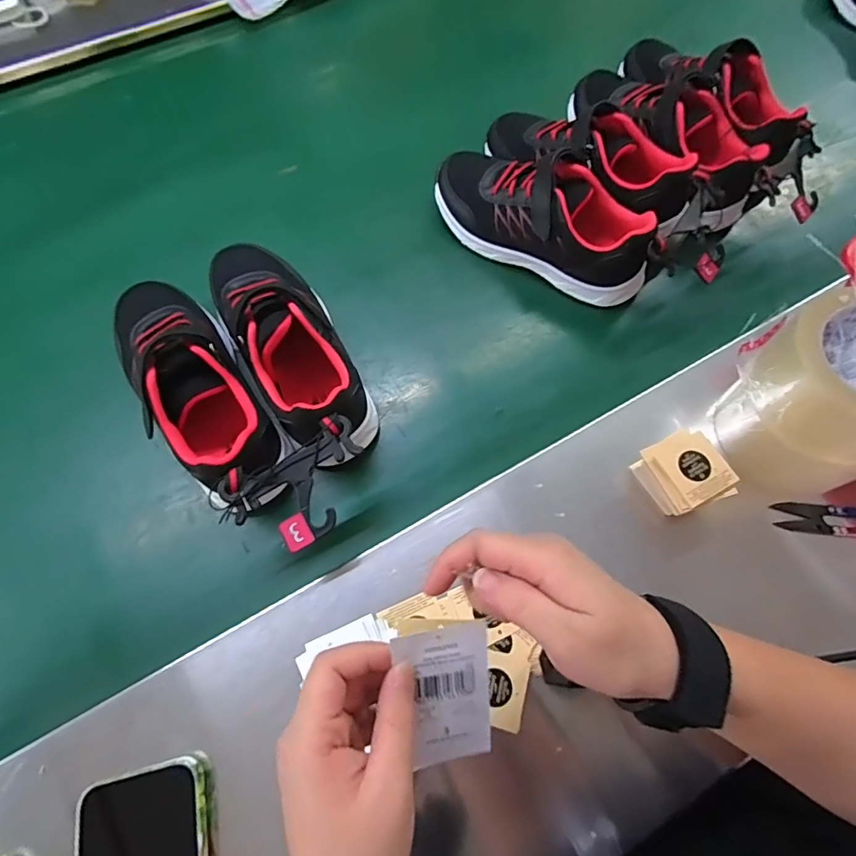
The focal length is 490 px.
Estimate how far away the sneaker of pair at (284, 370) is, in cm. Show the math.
Opposite edges: (235, 245), (352, 461)
True span parallel to the image plane ≈ 21.5 cm
Span in pixels = √((352 − 235)² + (461 − 245)²) = 246 px
Depth = focal length × true span ÷ span in pixels = 490 × 21.5 ÷ 246 = 42.8 cm
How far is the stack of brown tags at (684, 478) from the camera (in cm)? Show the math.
Opposite edges: (630, 466), (739, 480)
True span parallel to the image plane ≈ 8.4 cm
Span in pixels = √((739 − 630)² + (480 − 466)²) = 110 px
Depth = focal length × true span ÷ span in pixels = 490 × 8.4 ÷ 110 = 37.4 cm
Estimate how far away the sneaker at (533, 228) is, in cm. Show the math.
Opposite edges: (438, 169), (647, 265)
True span parallel to the image plane ≈ 22.6 cm
Span in pixels = √((647 − 438)² + (265 − 169)²) = 230 px
Depth = focal length × true span ÷ span in pixels = 490 × 22.6 ÷ 230 = 48.1 cm
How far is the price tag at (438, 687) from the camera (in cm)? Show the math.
Opposite edges: (439, 623), (466, 757)
True span parallel to the image plane ≈ 6.9 cm
Span in pixels = √((466 − 439)² + (757 − 623)²) = 137 px
Depth = focal length × true span ÷ span in pixels = 490 × 6.9 ÷ 137 = 24.7 cm
